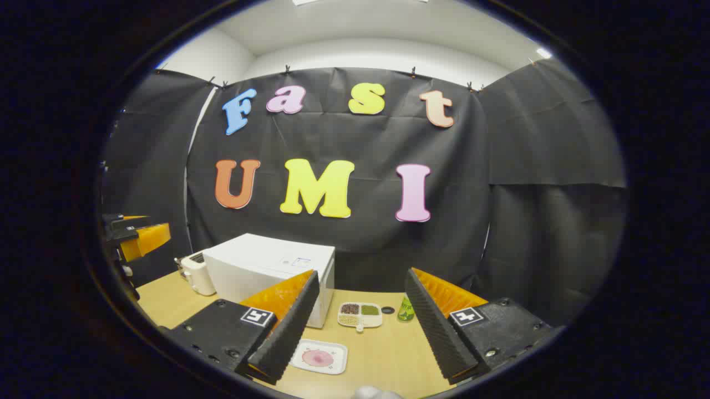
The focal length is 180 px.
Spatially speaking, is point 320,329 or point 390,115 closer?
point 320,329

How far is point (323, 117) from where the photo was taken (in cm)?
86.1

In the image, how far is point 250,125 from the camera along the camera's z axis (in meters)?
0.83

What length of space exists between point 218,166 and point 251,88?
657 millimetres

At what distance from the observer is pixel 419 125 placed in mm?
808

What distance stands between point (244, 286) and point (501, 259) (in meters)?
1.05

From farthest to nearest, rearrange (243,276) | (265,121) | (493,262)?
1. (265,121)
2. (493,262)
3. (243,276)

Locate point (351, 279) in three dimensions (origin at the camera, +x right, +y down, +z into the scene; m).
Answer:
(-0.033, 0.473, 0.898)

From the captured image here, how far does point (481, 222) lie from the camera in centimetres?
75.5

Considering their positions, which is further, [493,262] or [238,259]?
[493,262]

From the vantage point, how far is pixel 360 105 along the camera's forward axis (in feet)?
2.78

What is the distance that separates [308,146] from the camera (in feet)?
2.82

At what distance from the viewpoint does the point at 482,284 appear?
2.255 feet

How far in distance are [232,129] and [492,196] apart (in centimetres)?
157.4

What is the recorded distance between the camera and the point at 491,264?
0.66m

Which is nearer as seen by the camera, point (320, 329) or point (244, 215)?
point (320, 329)

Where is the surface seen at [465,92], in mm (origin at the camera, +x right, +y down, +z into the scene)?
(662, -774, 724)

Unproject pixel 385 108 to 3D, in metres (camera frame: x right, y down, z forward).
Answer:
(0.155, -0.593, 0.837)

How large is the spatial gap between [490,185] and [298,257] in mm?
962

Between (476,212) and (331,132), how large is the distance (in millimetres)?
891

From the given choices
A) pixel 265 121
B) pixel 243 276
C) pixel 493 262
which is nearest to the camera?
pixel 243 276

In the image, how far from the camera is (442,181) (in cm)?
80.3

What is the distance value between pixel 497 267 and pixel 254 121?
5.244 ft
